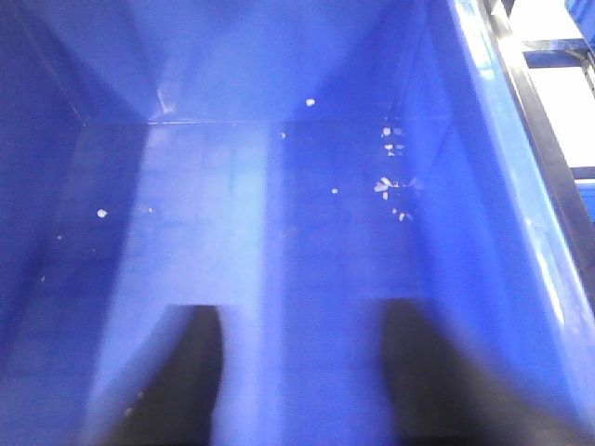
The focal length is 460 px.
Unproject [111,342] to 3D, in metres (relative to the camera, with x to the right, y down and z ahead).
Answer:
(-0.138, 0.100, 0.347)

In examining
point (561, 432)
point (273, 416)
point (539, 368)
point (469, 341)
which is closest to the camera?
point (561, 432)

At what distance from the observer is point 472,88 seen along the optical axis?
0.259 m

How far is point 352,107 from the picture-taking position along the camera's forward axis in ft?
1.494

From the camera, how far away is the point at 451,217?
0.994ft

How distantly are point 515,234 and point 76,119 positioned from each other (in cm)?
40.7

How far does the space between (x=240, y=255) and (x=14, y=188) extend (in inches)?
7.08

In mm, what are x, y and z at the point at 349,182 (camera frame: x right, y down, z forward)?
(48, -24, 425)

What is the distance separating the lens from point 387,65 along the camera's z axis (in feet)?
1.373

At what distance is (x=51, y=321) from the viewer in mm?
356

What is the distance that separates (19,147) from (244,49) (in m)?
0.198

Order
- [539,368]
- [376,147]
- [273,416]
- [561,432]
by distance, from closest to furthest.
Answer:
1. [561,432]
2. [539,368]
3. [273,416]
4. [376,147]

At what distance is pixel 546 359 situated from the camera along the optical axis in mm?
190

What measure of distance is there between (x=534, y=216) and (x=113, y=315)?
0.300m

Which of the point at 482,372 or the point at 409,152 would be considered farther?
the point at 409,152

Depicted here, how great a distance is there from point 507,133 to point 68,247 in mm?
344

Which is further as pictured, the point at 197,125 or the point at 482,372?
the point at 197,125

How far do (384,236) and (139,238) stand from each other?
0.209 m

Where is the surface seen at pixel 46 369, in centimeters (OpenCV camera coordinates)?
(-18.0, 11.7, 33.7)

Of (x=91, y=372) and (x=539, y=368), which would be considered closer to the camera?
(x=539, y=368)

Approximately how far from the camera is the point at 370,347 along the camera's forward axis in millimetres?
349

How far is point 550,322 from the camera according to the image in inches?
7.31

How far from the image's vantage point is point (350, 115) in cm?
46.3
